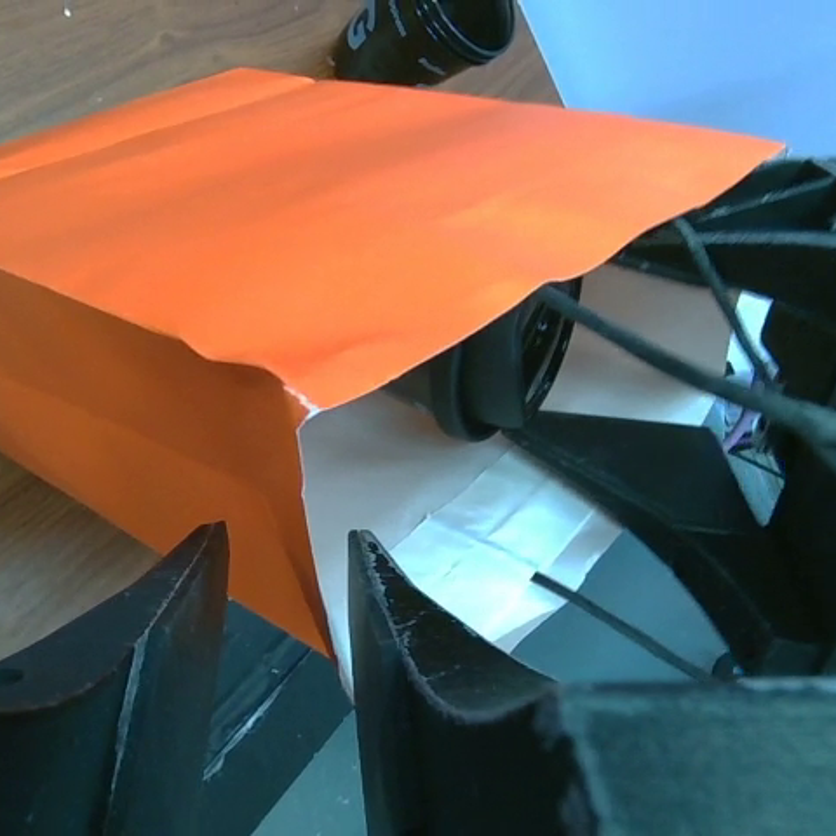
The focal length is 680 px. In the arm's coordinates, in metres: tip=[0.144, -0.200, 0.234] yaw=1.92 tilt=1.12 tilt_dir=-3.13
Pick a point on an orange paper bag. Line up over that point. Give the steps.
Orange paper bag: at (89, 256)
Spot straight below the gripper: (35, 536)
Error right in the image ~ -0.036 m (as if seen from straight overhead; perspective puts the point's pixel right of the landing spot)
Error up in the image ~ 0.068 m
Image right, in the arm's axes = (cos(yaw), sin(yaw)) = (cos(1.92), sin(1.92)) = (-0.342, 0.940)
Image up, in the arm's axes = (-sin(yaw), cos(yaw)) = (-0.940, -0.342)
Move = error right * image right + error up * image up = -0.036 * (-0.342, 0.940) + 0.068 * (-0.940, -0.342) = (-0.052, -0.057) m
New position = tip + move = (0.144, -0.200) + (-0.052, -0.057) = (0.092, -0.257) m
Distance to move = sqrt((-0.052)**2 + (-0.057)**2) = 0.077 m
Lined up before moving (within 0.02 m)? 0.077 >= 0.02, so no
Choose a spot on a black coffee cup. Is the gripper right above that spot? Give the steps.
Black coffee cup: at (399, 42)
Spot straight below the gripper: (35, 536)
Error right in the image ~ 0.181 m
Error up in the image ~ 0.313 m
Image right, in the arm's axes = (cos(yaw), sin(yaw)) = (cos(1.92), sin(1.92)) = (-0.342, 0.940)
Image up, in the arm's axes = (-sin(yaw), cos(yaw)) = (-0.940, -0.342)
Move = error right * image right + error up * image up = 0.181 * (-0.342, 0.940) + 0.313 * (-0.940, -0.342) = (-0.356, 0.063) m
New position = tip + move = (0.144, -0.200) + (-0.356, 0.063) = (-0.212, -0.137) m
Distance to move = sqrt((-0.356)**2 + 0.063**2) = 0.362 m
Lined up (within 0.02 m)? 0.362 >= 0.02, so no
